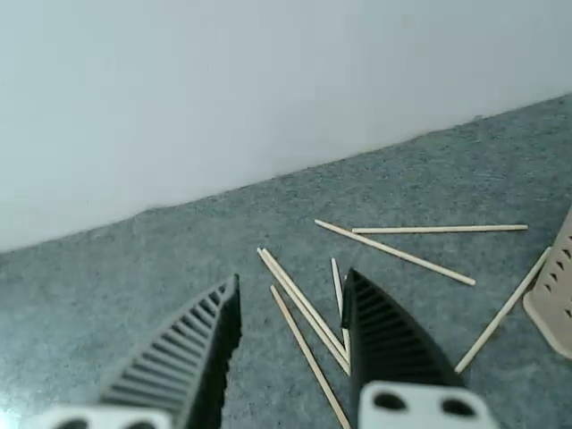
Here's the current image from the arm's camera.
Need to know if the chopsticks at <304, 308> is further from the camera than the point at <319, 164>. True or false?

false

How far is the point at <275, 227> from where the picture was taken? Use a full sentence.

The distance from the camera to the point at <275, 227> comes out to 0.507 metres.

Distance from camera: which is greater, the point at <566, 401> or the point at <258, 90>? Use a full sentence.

Between the point at <566, 401> and the point at <258, 90>, the object deeper in the scene is the point at <258, 90>.

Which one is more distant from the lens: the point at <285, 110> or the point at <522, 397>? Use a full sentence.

Checking the point at <285, 110> against the point at <522, 397>, the farther from the camera turns out to be the point at <285, 110>.

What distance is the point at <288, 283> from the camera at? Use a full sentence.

The estimated depth of the point at <288, 283> from the camera is 0.440 metres.

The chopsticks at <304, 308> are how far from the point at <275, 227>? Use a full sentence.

The point at <275, 227> and the chopsticks at <304, 308> are 0.127 metres apart.

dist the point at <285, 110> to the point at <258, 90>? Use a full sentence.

In the real scene, the point at <285, 110> and the point at <258, 90> are separated by 0.046 metres, point to point.

